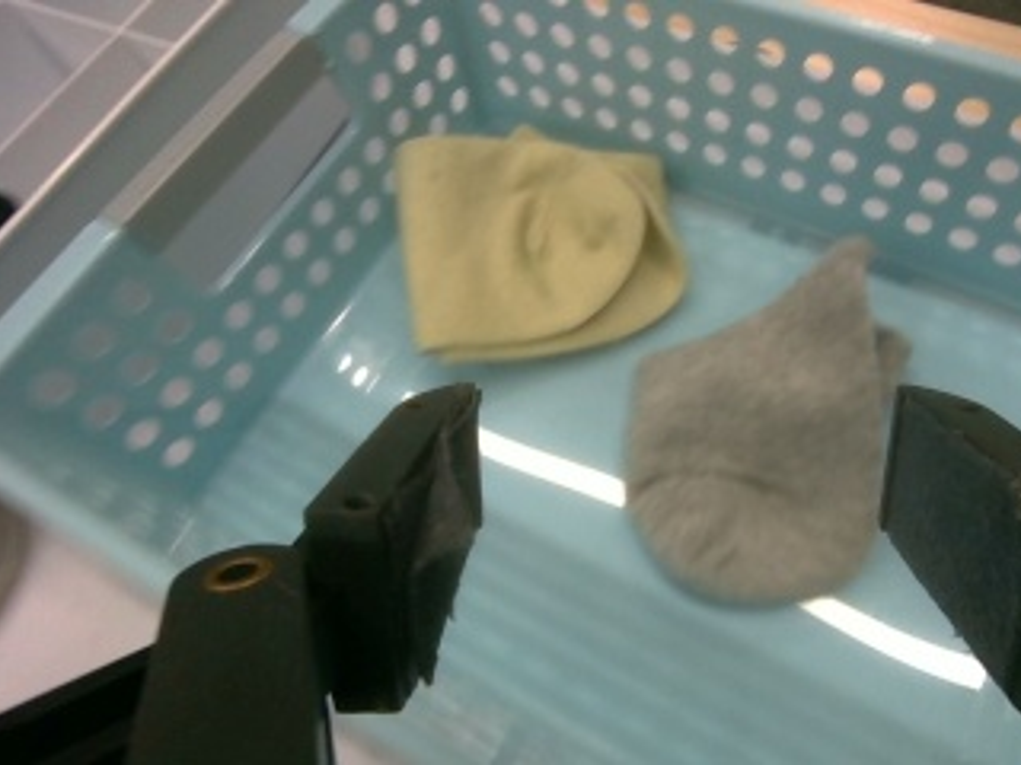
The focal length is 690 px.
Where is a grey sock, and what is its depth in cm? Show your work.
Position in the image: (757, 406)
Edges: (730, 601), (785, 291)
Apparent size = √((785 − 730)² + (601 − 291)²) = 315 px
Actual size ≈ 10.2 cm
Distance from the camera = focal length × actual size ÷ apparent size = 690 × 10.2 ÷ 315 = 22.3 cm
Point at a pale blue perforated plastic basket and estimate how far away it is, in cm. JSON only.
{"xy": [180, 377], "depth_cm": 20.6}
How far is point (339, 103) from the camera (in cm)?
22.7
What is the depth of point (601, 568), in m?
0.21
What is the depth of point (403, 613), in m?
0.07
